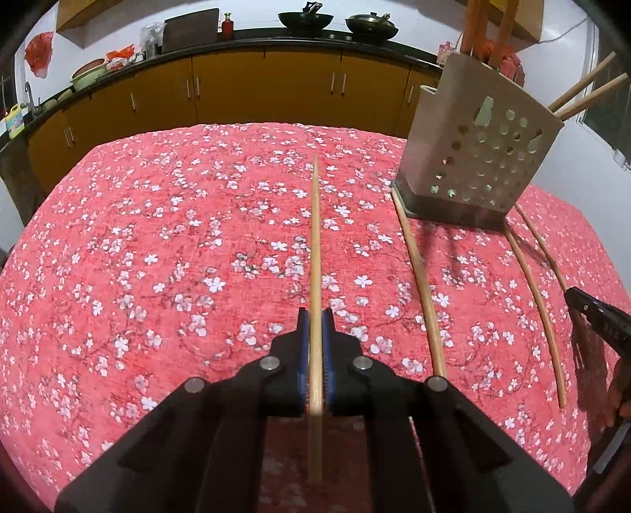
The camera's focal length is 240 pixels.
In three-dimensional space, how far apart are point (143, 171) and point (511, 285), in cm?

roughly 38.3 centimeters

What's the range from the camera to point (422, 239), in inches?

Close to 7.0 inches.

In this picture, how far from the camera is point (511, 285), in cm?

Approximately 15.8 centimeters.

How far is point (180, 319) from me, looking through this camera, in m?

About 0.118 meters.

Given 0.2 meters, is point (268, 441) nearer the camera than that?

Yes

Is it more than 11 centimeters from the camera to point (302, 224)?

Yes

